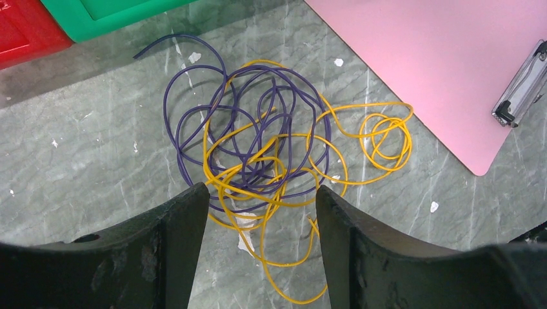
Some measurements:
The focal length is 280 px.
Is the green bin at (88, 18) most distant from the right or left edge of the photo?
right
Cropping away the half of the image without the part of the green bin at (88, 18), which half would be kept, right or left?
left
